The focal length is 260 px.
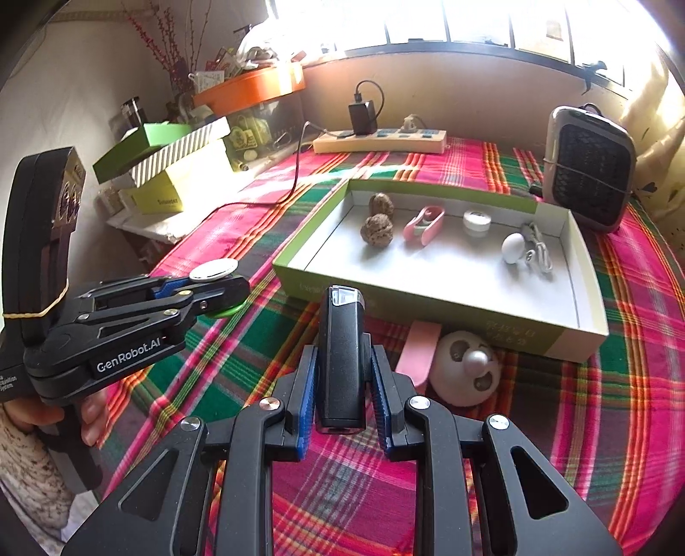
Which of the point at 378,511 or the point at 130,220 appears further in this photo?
the point at 130,220

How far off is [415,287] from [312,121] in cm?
62.2

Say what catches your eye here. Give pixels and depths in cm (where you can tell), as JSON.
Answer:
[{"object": "small heater", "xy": [589, 169]}, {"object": "box", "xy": [428, 308], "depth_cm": 14.9}, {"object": "lid", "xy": [213, 270], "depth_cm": 15.4}, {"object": "white round toy", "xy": [464, 367], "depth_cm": 12.6}, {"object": "pink strip", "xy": [417, 349], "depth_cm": 13.9}, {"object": "power strip", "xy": [379, 139], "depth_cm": 41.0}]

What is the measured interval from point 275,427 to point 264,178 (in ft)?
1.48

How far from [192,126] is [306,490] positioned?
657 millimetres

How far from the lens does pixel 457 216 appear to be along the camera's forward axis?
244 mm

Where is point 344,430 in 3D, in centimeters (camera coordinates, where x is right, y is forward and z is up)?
(0.2, 9.0, -5.5)

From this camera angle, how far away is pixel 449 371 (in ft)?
0.42

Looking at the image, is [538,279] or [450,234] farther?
[450,234]

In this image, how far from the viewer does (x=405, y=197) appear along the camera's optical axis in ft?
0.85

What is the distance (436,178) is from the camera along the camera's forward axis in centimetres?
31.1

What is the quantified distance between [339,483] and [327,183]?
353 mm

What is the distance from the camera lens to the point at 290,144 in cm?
58.2

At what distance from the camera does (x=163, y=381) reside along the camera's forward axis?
180mm

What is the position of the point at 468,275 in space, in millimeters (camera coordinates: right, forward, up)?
(102, 193, 10)

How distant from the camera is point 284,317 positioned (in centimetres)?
20.3

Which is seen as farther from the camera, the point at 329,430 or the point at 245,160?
the point at 245,160

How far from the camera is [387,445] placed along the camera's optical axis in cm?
6.7
